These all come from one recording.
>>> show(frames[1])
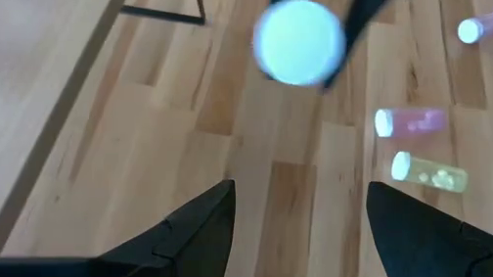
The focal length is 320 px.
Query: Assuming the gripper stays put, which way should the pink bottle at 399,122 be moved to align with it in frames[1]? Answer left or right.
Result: Left
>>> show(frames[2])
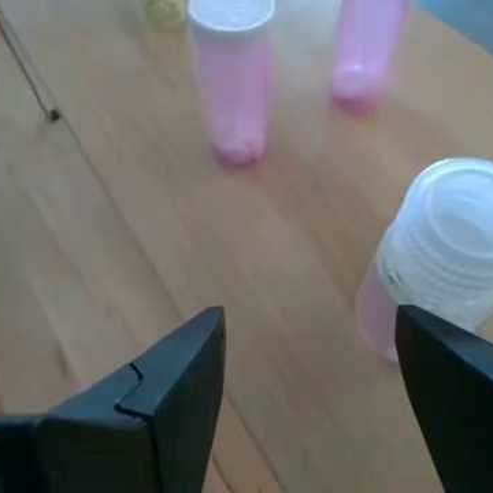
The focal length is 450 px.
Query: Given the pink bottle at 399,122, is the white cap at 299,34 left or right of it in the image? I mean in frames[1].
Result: Left
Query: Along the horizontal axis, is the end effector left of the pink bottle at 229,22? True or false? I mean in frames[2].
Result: False
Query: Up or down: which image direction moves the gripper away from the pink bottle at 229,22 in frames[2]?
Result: Down
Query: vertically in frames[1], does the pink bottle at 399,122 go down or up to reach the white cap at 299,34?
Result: Up
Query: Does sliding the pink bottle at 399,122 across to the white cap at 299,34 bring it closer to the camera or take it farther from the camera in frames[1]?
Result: Closer
